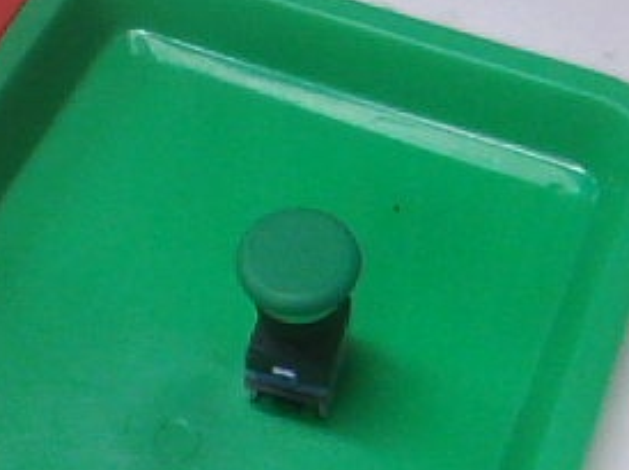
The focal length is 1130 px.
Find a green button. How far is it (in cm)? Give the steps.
Position in the image: (297, 253)
Endpoints: (237, 265), (359, 265)
Size in pixels = 359 - 237 = 122 px
Actual size ≈ 3.6 cm
Depth = focal length · actual size / size in pixels = 1130 · 3.6 / 122 = 33.3 cm
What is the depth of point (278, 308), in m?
0.33
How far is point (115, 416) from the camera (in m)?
0.40
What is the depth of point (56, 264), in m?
0.42
